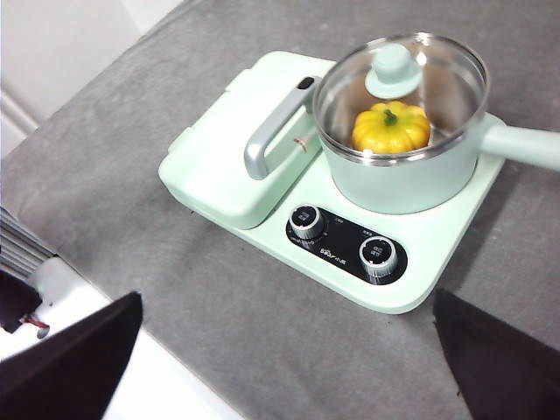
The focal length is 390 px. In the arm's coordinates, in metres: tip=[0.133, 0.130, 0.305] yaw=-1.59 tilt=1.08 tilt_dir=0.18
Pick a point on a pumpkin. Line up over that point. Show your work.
Pumpkin: at (392, 128)
Spot straight below the gripper: below the picture
Offset right in the picture ≈ 0.051 m
Offset up in the picture ≈ 0.262 m
Picture right, in the arm's axes = (cos(yaw), sin(yaw)) = (cos(-1.59), sin(-1.59)) = (-0.019, -1.000)
Picture up, in the arm's axes = (-sin(yaw), cos(yaw)) = (1.000, -0.019)
Move = offset right × picture right + offset up × picture up = 0.051 × (-0.019, -1.000) + 0.262 × (1.000, -0.019) = (0.261, -0.056) m
Target = tip + move = (0.133, 0.130) + (0.261, -0.056) = (0.394, 0.074) m
Distance to move = √(0.261² + (-0.056)²) = 0.267 m
Lined up before moving (within 0.02 m)? 0.267 ≥ 0.02, so no
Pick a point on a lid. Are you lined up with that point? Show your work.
Lid: at (397, 74)
Spot straight below the gripper: below the picture
Offset right in the picture ≈ 0.062 m
Offset up in the picture ≈ 0.250 m
Picture right, in the arm's axes = (cos(yaw), sin(yaw)) = (cos(-1.59), sin(-1.59)) = (-0.019, -1.000)
Picture up, in the arm's axes = (-sin(yaw), cos(yaw)) = (1.000, -0.019)
Move = offset right × picture right + offset up × picture up = 0.062 × (-0.019, -1.000) + 0.250 × (1.000, -0.019) = (0.249, -0.067) m
Target = tip + move = (0.133, 0.130) + (0.249, -0.067) = (0.382, 0.063) m
Distance to move = √(0.249² + (-0.067)²) = 0.258 m
Lined up (within 0.02 m)? 0.258 ≥ 0.02, so no
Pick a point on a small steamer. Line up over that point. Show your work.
Small steamer: at (410, 176)
Spot straight below the gripper: below the picture
Offset right in the picture ≈ 0.056 m
Offset up in the picture ≈ 0.188 m
Picture right, in the arm's axes = (cos(yaw), sin(yaw)) = (cos(-1.59), sin(-1.59)) = (-0.019, -1.000)
Picture up, in the arm's axes = (-sin(yaw), cos(yaw)) = (1.000, -0.019)
Move = offset right × picture right + offset up × picture up = 0.056 × (-0.019, -1.000) + 0.188 × (1.000, -0.019) = (0.187, -0.060) m
Target = tip + move = (0.133, 0.130) + (0.187, -0.060) = (0.320, 0.070) m
Distance to move = √(0.187² + (-0.060)²) = 0.196 m
Lined up before moving (within 0.02 m)? 0.196 ≥ 0.02, so no
